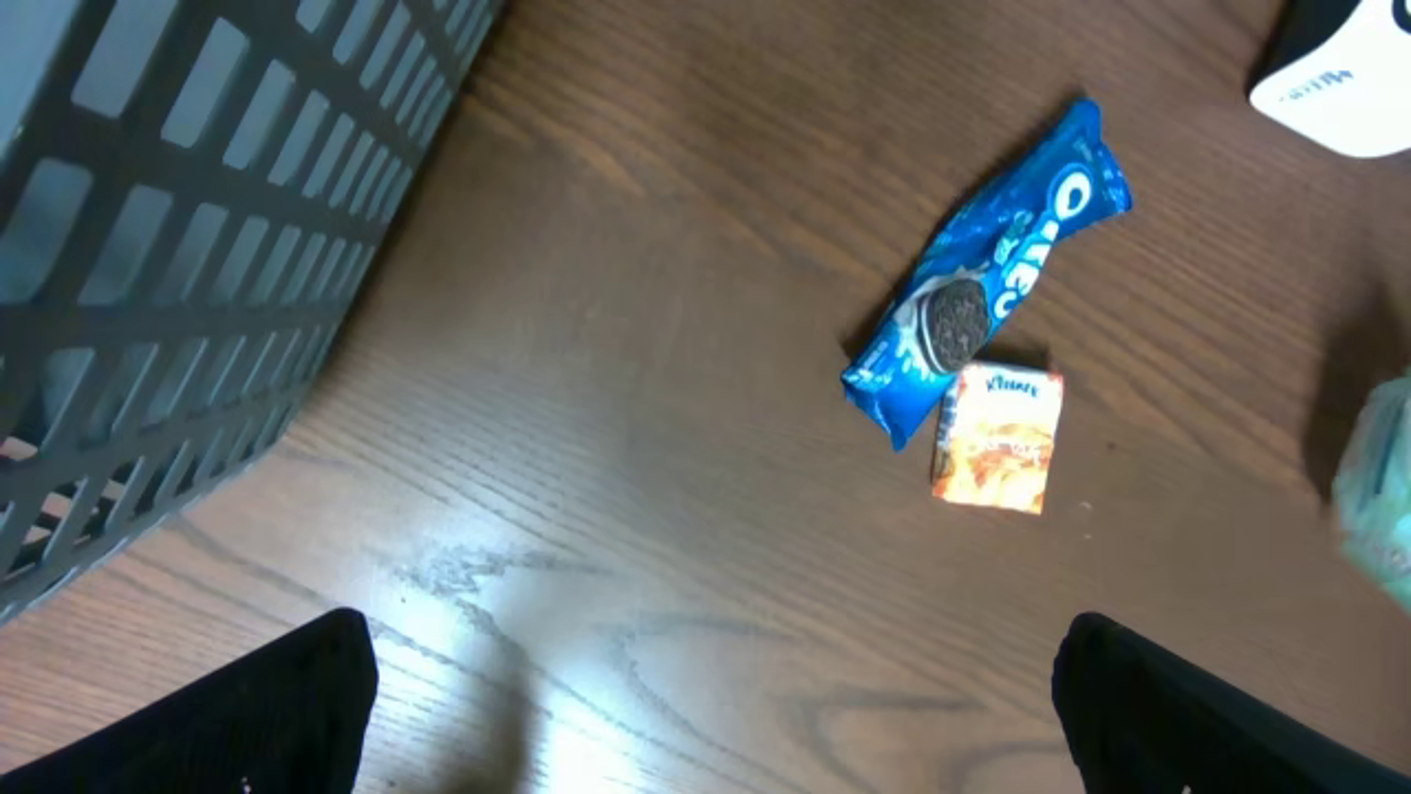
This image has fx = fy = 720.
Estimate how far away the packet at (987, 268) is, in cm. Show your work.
Actual size: about 17.6 cm
Endpoints: (859, 404), (1103, 147)
Apparent size = sqrt((1103 - 859)^2 + (404 - 147)^2) = 354 px
Depth = focal length * actual size / apparent size = 720 * 17.6 / 354 = 35.8 cm
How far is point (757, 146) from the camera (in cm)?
36.1
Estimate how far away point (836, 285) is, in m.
0.373
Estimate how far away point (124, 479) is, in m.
0.202
